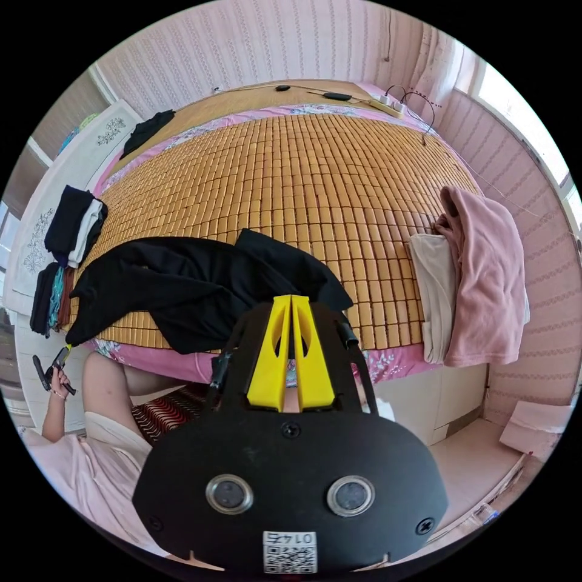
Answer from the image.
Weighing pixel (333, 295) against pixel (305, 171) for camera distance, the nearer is pixel (333, 295).
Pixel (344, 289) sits 28.4 cm from the camera.
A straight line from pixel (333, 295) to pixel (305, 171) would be 32.5 cm long.
